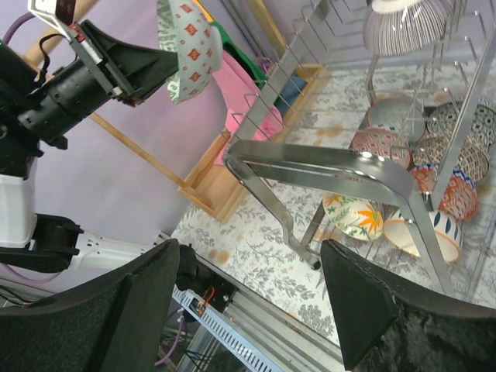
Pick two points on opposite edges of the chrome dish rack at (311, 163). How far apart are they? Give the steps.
Actual size ≈ 20.7 cm
Edges: (228, 150), (459, 150)
Size in the image = 459 − 228 = 231 px
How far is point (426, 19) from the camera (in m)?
0.326
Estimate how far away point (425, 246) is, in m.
0.259
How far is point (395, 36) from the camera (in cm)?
34.6
